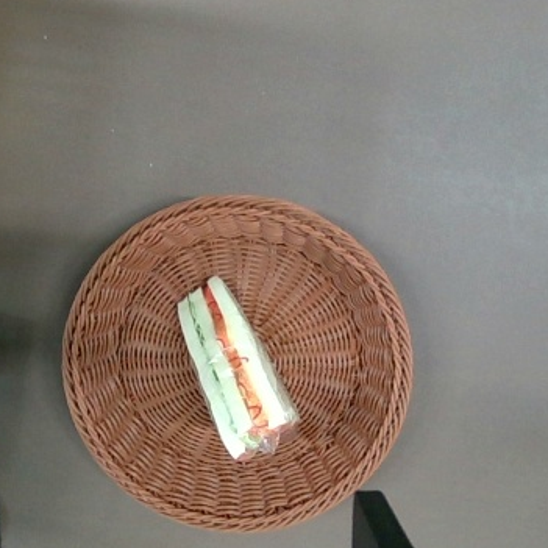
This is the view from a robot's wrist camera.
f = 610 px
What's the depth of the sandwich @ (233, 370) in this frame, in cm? Approx. 46.0 centimetres
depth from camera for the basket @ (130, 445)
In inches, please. Approx. 21.4 inches
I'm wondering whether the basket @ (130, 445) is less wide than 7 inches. No
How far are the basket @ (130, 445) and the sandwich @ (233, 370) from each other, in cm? Approx. 15.0 centimetres
